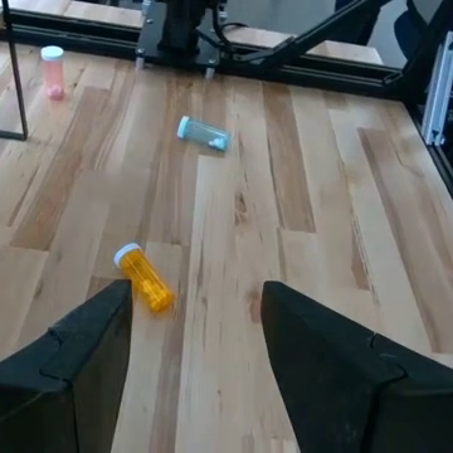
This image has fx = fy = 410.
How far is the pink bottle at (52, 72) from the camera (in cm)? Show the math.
True size ≈ 6.3 cm
Edge pixels: (52, 47), (52, 98)
Size in the image = 98 - 47 = 51 px
Distance from the camera = focal length · true size / size in the image = 410 · 6.3 / 51 = 50.6 cm
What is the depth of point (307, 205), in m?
0.452
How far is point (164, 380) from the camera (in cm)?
31.0
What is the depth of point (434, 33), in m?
0.546
